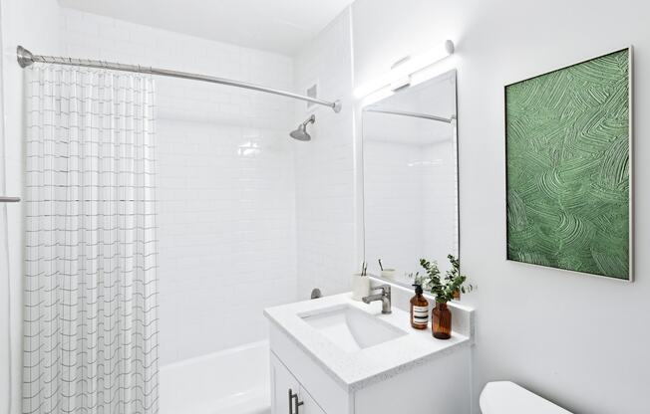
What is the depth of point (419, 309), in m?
1.278
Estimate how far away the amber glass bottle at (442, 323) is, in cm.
118.4
